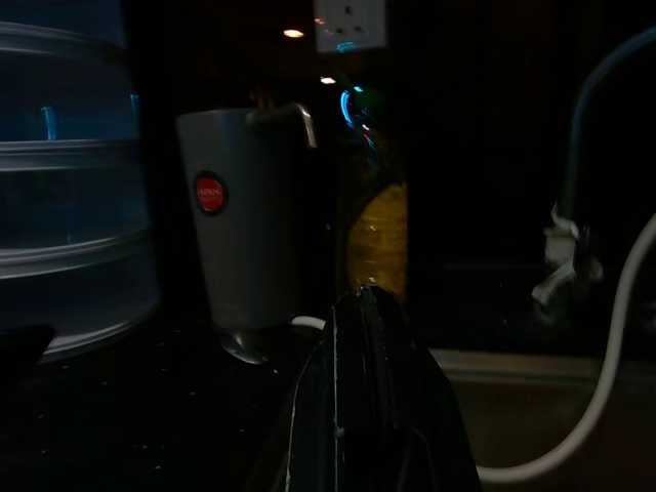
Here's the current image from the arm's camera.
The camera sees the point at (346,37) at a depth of 0.477 meters.
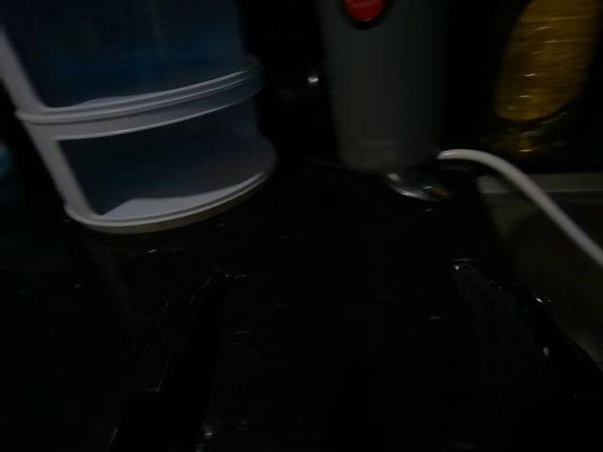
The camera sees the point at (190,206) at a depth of 0.344 meters.
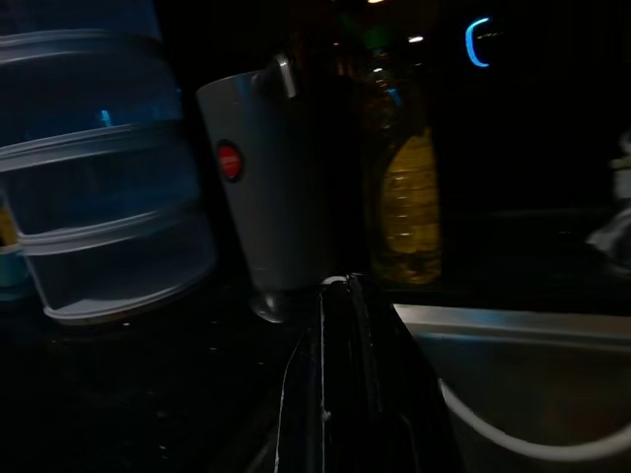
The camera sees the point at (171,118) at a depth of 0.544 meters.
